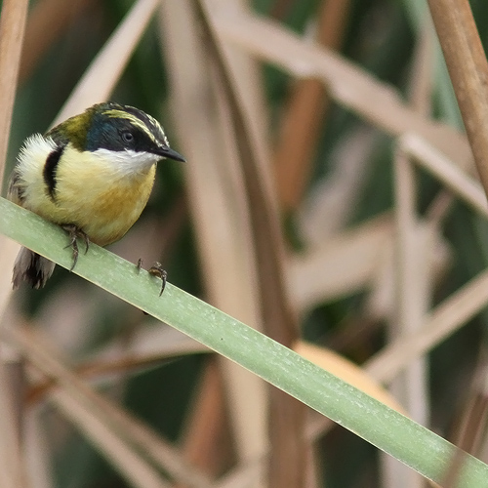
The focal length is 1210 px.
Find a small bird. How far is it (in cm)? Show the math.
Pixel: (89, 180)
Endpoints: (13, 285), (145, 113)
Size in pixels = sqrt((145 - 13)^2 + (285 - 113)^2) = 217 px
True size ≈ 7.3 cm
Distance = focal length * true size / size in pixels = 1210 * 7.3 / 217 = 40.7 cm
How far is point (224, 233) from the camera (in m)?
0.49
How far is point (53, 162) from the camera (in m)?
0.41
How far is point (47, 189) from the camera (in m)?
0.40
